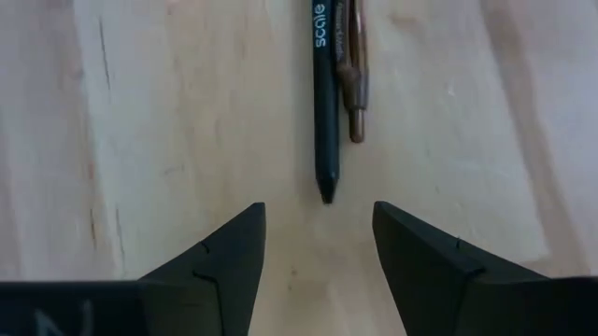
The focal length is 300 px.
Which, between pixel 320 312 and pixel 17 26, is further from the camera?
pixel 17 26

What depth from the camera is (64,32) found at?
0.470 feet

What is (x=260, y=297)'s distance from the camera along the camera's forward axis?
0.127 meters

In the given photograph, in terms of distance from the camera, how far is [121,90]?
0.455ft

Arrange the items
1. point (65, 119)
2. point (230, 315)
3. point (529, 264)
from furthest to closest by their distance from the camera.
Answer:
point (65, 119) → point (529, 264) → point (230, 315)

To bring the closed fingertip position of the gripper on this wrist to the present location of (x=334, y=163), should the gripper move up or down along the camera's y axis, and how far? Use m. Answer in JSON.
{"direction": "up", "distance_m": 0.020}

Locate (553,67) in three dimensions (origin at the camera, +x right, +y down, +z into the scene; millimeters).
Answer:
(103, -41, 122)

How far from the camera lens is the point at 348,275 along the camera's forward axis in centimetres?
12.4

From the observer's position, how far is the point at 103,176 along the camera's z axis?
0.137 meters

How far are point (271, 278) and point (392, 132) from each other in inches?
3.12

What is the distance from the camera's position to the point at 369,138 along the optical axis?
127mm

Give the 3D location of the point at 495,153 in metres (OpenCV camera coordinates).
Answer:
(0.079, -0.006, 0.122)

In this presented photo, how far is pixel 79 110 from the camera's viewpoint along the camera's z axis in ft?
0.459

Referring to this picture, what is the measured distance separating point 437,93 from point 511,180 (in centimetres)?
4.5

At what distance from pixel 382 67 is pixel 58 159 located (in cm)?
15.2

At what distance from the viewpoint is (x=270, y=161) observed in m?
0.130

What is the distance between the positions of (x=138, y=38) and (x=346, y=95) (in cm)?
9.9

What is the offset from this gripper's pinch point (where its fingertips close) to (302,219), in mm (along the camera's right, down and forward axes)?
(-9, 3, 18)

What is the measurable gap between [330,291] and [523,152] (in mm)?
96

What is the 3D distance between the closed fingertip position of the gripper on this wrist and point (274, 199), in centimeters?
2.9

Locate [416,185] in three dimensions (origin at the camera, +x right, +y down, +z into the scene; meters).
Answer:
(0.048, 0.007, 0.124)

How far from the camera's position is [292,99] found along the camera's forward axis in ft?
0.430

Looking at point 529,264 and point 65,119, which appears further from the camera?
point 65,119

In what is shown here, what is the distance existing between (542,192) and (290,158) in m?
0.102

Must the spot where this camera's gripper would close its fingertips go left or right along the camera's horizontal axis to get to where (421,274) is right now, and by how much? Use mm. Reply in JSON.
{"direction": "right", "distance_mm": 20}

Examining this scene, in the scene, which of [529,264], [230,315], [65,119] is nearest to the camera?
[230,315]

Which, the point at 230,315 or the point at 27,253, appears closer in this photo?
the point at 230,315
